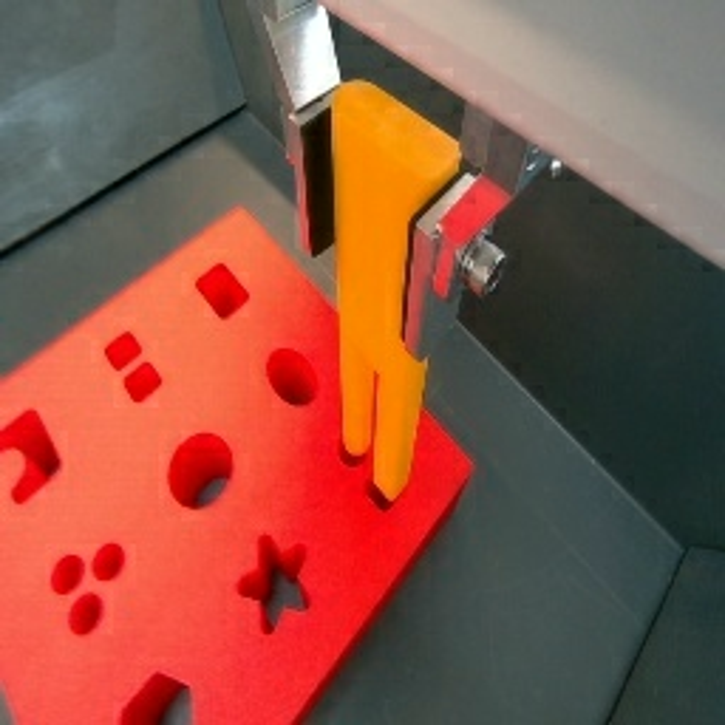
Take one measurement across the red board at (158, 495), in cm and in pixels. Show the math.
Real size ≈ 23.2 cm
Edge pixels: (34, 357), (324, 679)
Size in pixels = √((324 - 34)² + (679 - 357)²) = 433 px
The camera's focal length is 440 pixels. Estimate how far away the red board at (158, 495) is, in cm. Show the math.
Depth = focal length · real size / size in pixels = 440 · 23.2 / 433 = 23.6 cm
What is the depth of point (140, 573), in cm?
22.7
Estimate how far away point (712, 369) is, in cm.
24.6
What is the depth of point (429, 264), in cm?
11.1
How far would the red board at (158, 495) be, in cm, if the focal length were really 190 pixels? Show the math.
Depth = focal length · real size / size in pixels = 190 · 23.2 / 433 = 10.2 cm
